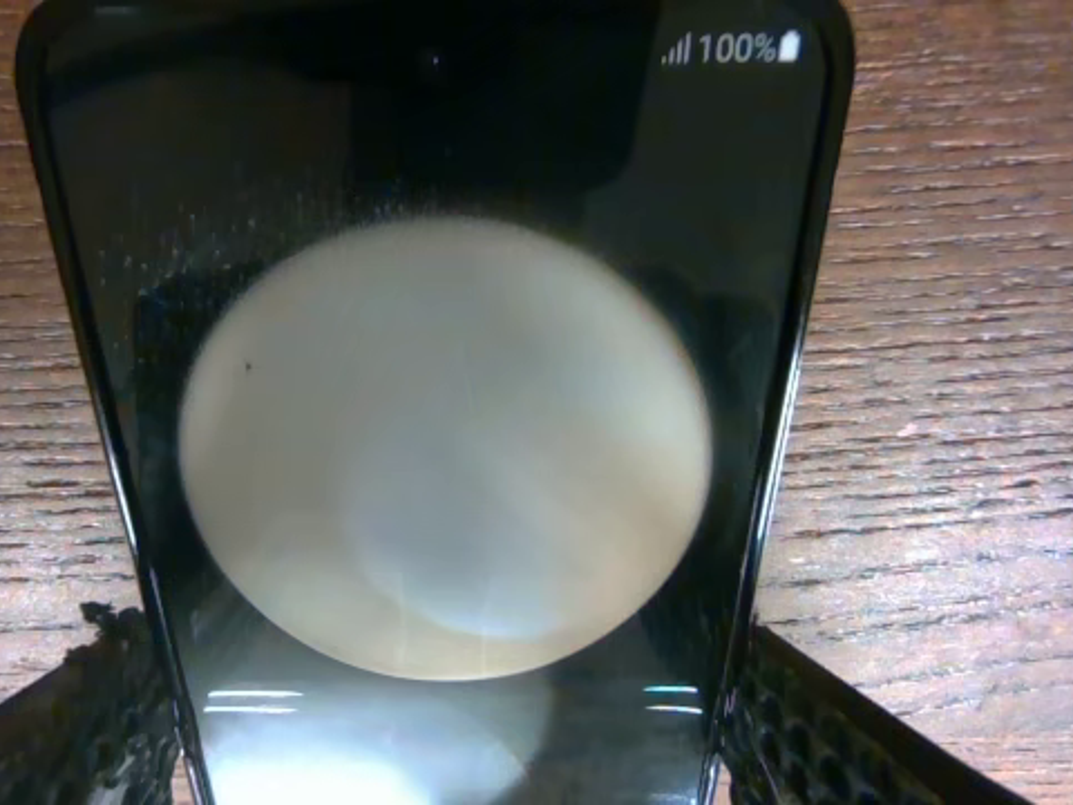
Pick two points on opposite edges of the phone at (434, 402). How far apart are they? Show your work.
Real size: about 7.2 cm
Edge pixels: (95, 402), (792, 402)
Apparent size = 792 - 95 = 697 px
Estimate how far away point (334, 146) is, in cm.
6.4
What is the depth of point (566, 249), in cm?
6.7
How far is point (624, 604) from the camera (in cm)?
8.2
